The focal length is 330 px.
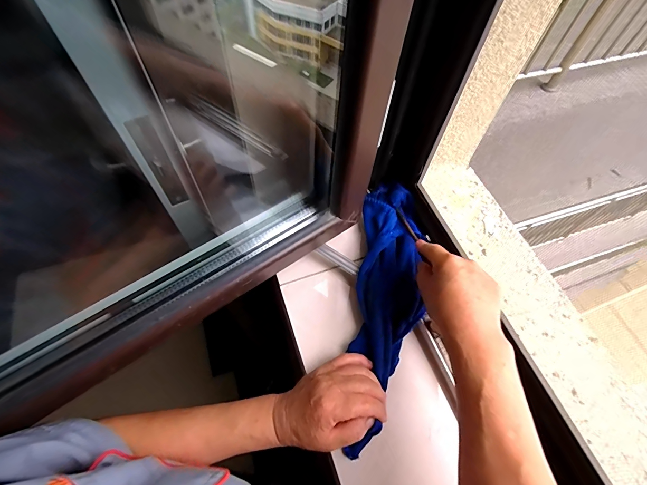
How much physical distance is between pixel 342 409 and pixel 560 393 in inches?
10.93

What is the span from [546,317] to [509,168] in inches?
73.71

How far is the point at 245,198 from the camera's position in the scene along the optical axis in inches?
20.30

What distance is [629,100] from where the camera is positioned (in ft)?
6.52

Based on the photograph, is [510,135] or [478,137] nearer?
[478,137]

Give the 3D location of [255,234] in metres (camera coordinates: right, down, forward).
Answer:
(-0.082, -0.010, 0.394)

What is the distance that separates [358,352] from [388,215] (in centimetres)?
18.7

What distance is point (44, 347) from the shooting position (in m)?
0.32

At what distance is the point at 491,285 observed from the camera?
32.8 cm

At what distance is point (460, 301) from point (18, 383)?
41.6 centimetres

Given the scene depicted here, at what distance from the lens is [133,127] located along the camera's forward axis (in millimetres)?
354

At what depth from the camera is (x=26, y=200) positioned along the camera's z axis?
0.37 m

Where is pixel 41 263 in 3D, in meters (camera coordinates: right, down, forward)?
(-0.310, 0.023, 0.363)

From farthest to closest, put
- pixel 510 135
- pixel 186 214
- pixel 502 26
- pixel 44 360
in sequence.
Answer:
pixel 510 135 > pixel 186 214 > pixel 502 26 > pixel 44 360

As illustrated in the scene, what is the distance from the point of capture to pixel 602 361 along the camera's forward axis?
0.44 metres

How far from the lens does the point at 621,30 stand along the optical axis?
5.210 feet

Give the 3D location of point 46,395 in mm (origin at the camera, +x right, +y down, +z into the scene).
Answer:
(-255, 141, 304)

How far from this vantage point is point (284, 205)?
410mm

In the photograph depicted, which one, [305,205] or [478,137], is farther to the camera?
[478,137]

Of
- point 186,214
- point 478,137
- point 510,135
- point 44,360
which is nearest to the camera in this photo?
point 44,360

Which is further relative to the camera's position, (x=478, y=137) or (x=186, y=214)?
(x=478, y=137)

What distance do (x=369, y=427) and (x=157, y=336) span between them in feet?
0.77

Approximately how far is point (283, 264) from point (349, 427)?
188 millimetres
